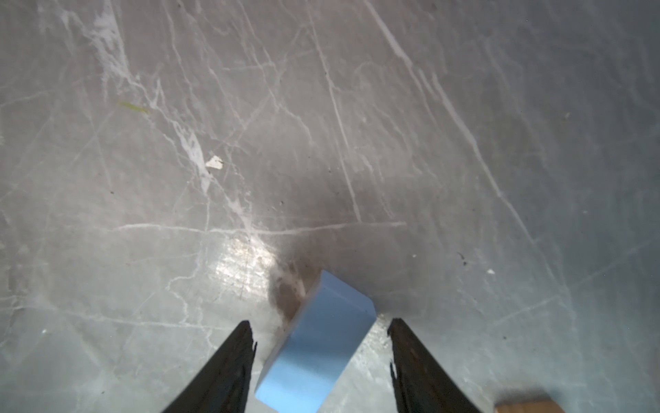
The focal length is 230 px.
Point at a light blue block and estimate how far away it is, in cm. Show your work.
Pixel: (331, 324)
Edges: (286, 331), (344, 368)
Apparent size = sqrt((344 - 286)**2 + (368 - 331)**2) = 69 px
Physical size ~ 3.0 cm
Depth = focal length * physical size / apparent size = 230 * 3.0 / 69 = 10.0 cm
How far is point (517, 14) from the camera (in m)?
0.092
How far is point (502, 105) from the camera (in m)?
0.096
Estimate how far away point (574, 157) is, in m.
0.099
